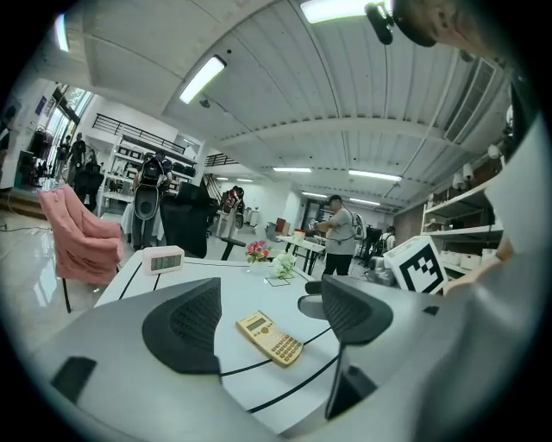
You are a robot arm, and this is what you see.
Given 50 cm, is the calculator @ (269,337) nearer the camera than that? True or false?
True.
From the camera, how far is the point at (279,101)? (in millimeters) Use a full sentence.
The camera is separated from the point at (279,101) by 1752 mm.
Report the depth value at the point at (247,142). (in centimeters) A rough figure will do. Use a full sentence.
From the viewpoint of this photo, the point at (247,142) is 332 cm away.
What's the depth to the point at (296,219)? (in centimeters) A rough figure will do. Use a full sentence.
The depth of the point at (296,219) is 520 cm.
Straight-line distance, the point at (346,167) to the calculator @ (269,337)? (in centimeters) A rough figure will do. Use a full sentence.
As the crow flies, the point at (346,167) to the calculator @ (269,337) is 407 cm.
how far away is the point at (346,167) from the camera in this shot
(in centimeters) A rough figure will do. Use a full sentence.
The estimated depth of the point at (346,167) from the camera is 330 cm.
